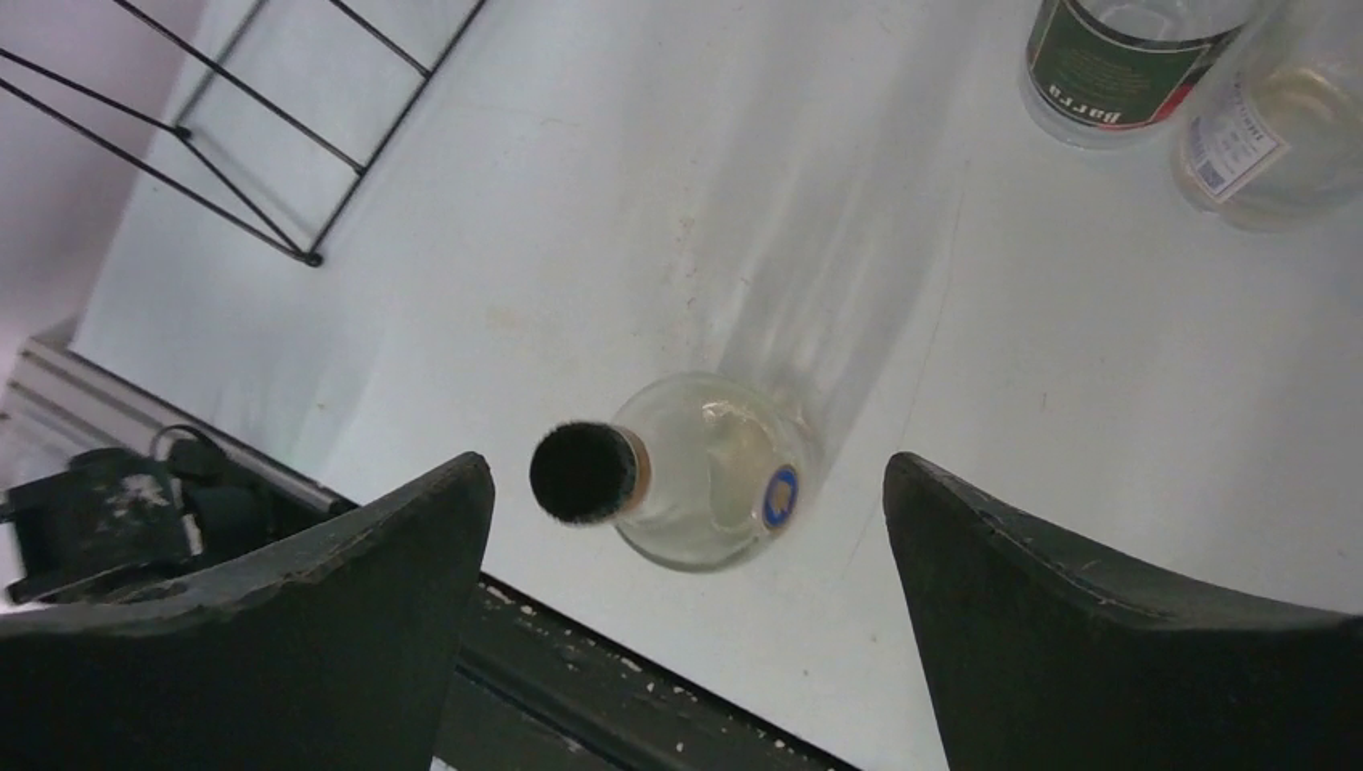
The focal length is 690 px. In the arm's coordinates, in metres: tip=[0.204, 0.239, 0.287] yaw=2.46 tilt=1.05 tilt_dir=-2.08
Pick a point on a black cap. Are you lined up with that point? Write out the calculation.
Black cap: at (584, 465)
Where the gripper would land if lowered straight down: (828, 477)
Gap right in the picture ≈ -0.037 m
Gap up in the picture ≈ 0.002 m
Picture right, in the arm's axes = (cos(yaw), sin(yaw)) = (cos(2.46), sin(2.46)) = (-0.777, 0.630)
Picture up, in the arm's axes = (-sin(yaw), cos(yaw)) = (-0.630, -0.777)
Move = gap right * picture right + gap up * picture up = -0.037 * (-0.777, 0.630) + 0.002 * (-0.630, -0.777) = (0.027, -0.025) m
Goal = tip + move = (0.204, 0.239) + (0.027, -0.025) = (0.231, 0.214) m
Distance to move = sqrt(0.027^2 + (-0.025)^2) = 0.037 m
Lined up (within 0.02 m)? 0.037 >= 0.02, so no
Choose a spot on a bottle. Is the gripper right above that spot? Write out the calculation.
Bottle: at (1270, 137)
Where the gripper would land if lowered straight down: (828, 477)
Gap right in the picture ≈ 0.203 m
Gap up in the picture ≈ 0.142 m
Picture right, in the arm's axes = (cos(yaw), sin(yaw)) = (cos(2.46), sin(2.46)) = (-0.777, 0.630)
Picture up, in the arm's axes = (-sin(yaw), cos(yaw)) = (-0.630, -0.777)
Move = gap right * picture right + gap up * picture up = 0.203 * (-0.777, 0.630) + 0.142 * (-0.630, -0.777) = (-0.247, 0.018) m
Goal = tip + move = (0.204, 0.239) + (-0.247, 0.018) = (-0.043, 0.257) m
Distance to move = sqrt((-0.247)^2 + 0.018^2) = 0.248 m
Lined up (within 0.02 m)? 0.248 >= 0.02, so no
